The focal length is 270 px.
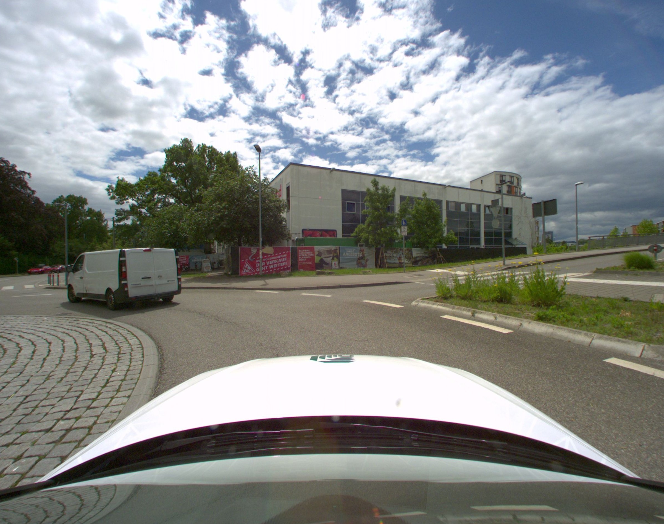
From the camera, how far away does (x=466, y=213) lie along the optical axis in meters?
37.5

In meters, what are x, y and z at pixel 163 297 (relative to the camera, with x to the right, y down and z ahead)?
(-5.42, 1.13, 8.56)

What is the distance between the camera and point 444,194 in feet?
116

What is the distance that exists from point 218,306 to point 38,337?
3.88m

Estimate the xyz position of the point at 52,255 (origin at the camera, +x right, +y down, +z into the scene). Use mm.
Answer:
(-58623, -1334, 55142)

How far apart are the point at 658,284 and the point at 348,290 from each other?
32.6ft

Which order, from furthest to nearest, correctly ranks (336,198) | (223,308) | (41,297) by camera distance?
(336,198) → (41,297) → (223,308)

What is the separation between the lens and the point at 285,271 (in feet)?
62.1

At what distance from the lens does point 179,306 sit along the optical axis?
8.61 m

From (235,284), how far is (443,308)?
1041 centimetres

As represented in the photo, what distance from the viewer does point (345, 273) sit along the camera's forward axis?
17330 millimetres

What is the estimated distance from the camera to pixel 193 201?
1348 inches

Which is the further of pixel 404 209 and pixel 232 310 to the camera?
pixel 404 209

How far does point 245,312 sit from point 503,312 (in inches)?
246

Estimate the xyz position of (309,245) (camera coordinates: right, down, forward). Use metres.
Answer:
(-1.89, -1.29, 21.45)

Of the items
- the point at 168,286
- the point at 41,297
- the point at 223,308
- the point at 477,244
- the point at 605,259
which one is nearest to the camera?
the point at 223,308

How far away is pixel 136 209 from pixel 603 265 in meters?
42.9

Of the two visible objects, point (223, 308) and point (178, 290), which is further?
point (178, 290)

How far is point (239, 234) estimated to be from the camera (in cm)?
1724

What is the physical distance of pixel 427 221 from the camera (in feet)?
85.6

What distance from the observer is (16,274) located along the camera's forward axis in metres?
41.4

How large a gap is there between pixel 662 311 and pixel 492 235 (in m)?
39.7
